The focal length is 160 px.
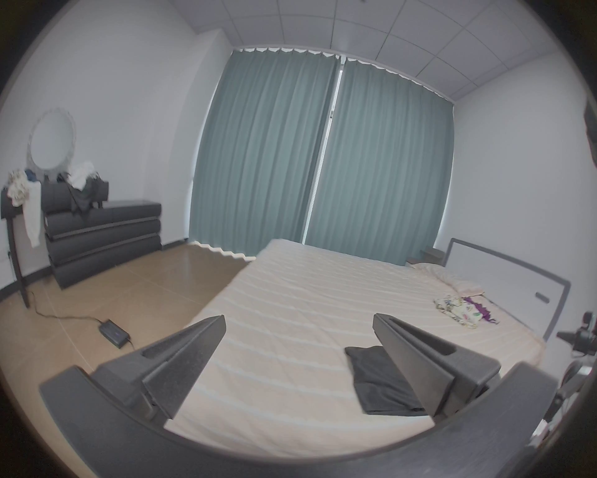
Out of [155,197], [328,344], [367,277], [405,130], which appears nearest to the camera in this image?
[328,344]

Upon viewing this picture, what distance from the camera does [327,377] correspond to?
0.311 metres

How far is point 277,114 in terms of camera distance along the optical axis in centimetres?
160.0

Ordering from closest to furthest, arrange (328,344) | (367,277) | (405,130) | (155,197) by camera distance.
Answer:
1. (328,344)
2. (367,277)
3. (155,197)
4. (405,130)

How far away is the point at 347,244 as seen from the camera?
6.151 ft

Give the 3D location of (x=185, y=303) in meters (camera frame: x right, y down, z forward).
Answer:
(-0.779, 0.446, 0.938)

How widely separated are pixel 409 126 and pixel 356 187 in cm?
112.8

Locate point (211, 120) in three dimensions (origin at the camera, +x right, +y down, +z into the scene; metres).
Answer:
(-1.098, -1.528, 1.635)

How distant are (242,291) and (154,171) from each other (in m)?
1.673

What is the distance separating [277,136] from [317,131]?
1.487 feet

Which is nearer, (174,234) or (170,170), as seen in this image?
(170,170)

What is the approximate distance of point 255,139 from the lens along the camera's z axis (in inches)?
66.31

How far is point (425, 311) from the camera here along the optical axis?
0.679m

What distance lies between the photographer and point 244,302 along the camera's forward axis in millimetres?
543

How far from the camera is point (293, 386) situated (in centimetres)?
27.7

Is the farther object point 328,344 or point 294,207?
point 294,207

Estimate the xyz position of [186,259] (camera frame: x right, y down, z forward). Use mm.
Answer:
(-1225, 226, 1570)

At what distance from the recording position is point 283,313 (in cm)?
53.6

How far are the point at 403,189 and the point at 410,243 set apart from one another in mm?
716

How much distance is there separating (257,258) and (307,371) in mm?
730

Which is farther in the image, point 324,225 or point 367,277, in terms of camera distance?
point 324,225

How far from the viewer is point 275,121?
162.2 centimetres

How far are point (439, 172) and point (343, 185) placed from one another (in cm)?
138.8
